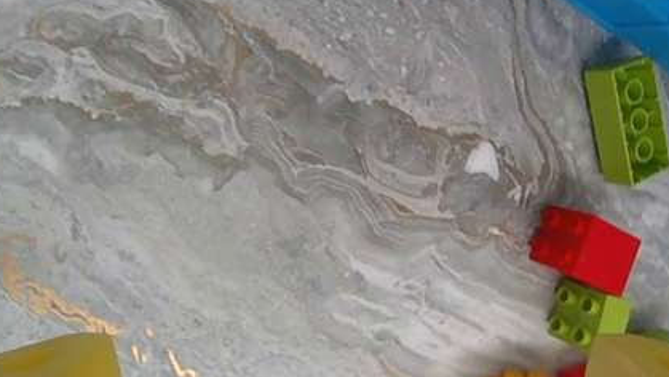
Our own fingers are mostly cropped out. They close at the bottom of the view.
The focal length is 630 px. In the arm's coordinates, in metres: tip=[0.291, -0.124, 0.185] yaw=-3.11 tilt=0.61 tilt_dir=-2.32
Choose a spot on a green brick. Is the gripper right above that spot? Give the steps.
Green brick: pixel (625, 93)
Going straight down, the gripper lands at: (159, 213)
Error right in the picture ≈ 0.231 m
Error up in the picture ≈ 0.050 m
Picture right, in the arm's axes = (cos(yaw), sin(yaw)) = (cos(-3.11), sin(-3.11)) = (-1.000, -0.032)
Picture up, in the arm's axes = (-sin(yaw), cos(yaw)) = (0.032, -1.000)
Move = error right · picture right + error up · picture up = 0.231 · (-1.000, -0.032) + 0.050 · (0.032, -1.000) = (-0.229, -0.057) m
New position = tip + move = (0.291, -0.124) + (-0.229, -0.057) = (0.062, -0.181) m
Distance to move = √((-0.229)² + (-0.057)²) = 0.236 m
Lined up (within 0.02 m)? 0.236 ≥ 0.02, so no
